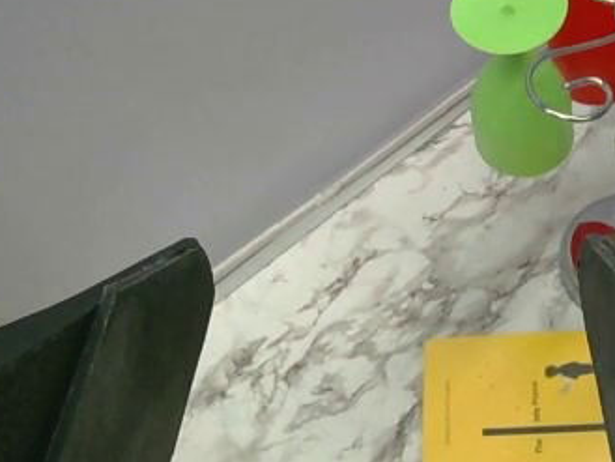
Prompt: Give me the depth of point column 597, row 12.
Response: Maybe 53.5 cm.

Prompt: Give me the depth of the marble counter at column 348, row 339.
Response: Maybe 73.5 cm.

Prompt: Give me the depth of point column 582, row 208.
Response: Maybe 73.3 cm.

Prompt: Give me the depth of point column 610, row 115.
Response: Maybe 78.8 cm.

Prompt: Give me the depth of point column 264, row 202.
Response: Maybe 81.7 cm.

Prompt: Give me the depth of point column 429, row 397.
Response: Maybe 66.2 cm.

